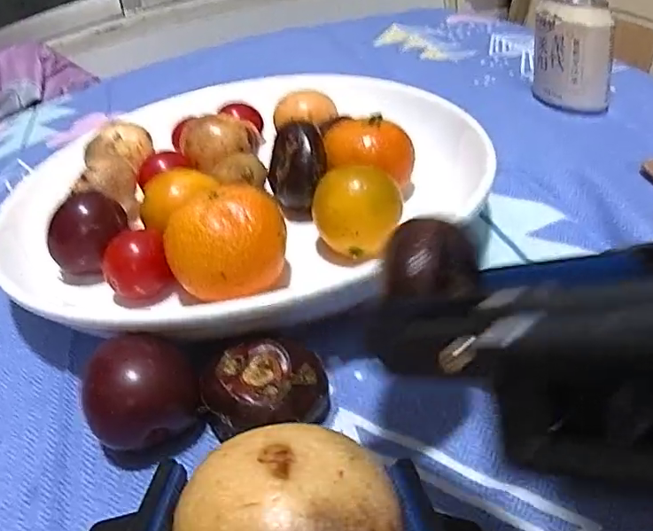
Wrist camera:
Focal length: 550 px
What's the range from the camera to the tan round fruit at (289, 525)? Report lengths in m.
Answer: approximately 0.081 m
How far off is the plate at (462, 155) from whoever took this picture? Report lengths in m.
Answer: approximately 0.271 m
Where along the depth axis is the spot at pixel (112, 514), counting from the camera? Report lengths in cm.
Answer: approximately 14.8 cm
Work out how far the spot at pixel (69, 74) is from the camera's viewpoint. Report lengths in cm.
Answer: approximately 96.5 cm
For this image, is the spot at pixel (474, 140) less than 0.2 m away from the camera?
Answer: no
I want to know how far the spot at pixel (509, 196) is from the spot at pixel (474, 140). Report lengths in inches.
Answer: approximately 1.5 in
